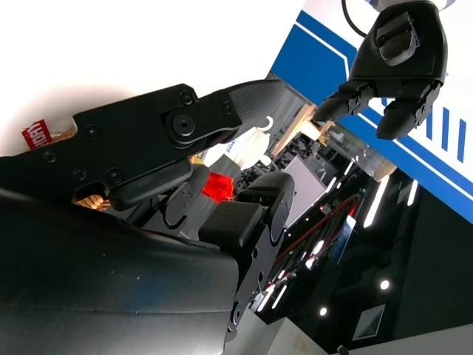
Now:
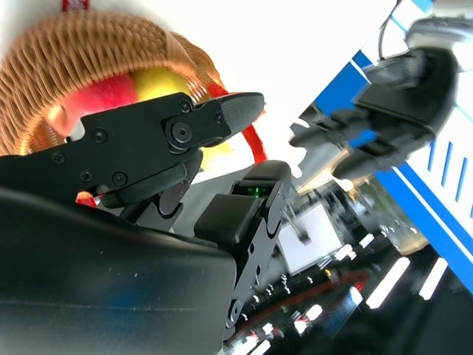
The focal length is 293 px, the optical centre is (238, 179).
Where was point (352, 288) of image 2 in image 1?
[346, 215]
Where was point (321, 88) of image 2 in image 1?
[266, 68]
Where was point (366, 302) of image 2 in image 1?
[360, 223]
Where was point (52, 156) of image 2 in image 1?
on the gripper
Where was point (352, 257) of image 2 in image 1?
[338, 186]
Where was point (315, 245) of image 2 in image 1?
[302, 196]
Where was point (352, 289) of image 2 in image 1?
[346, 216]
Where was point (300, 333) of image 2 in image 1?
[309, 267]
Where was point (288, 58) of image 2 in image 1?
[228, 63]
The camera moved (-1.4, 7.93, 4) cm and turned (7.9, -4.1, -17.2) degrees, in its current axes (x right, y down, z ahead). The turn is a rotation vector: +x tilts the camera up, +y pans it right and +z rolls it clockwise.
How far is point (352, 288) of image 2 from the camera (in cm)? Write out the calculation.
In image 1: (346, 215)
Lens distortion: small
Corrected for the turn = (346, 215) rotated by (-7.9, 4.1, 17.2) degrees = (352, 294)
Disparity in y = 294 − 288 = 6 px, too small to triangulate
Estimated depth ≈ 411.2 cm
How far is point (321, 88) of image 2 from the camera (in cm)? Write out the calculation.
In image 1: (266, 68)
Lens distortion: small
Corrected for the turn = (266, 68) rotated by (-7.9, 4.1, 17.2) degrees = (311, 126)
Disparity in y = 126 − 88 = 38 px
Pixels from centre = 126 − 179 = -53 px
Depth = (focal length × move down − pixels from centre × move ahead) / disparity = (293 × 7.93 − (-53) × 4) / 38 = (2323.49 − (-212)) / 38 = 2535.49 / 38 = 66.7 cm
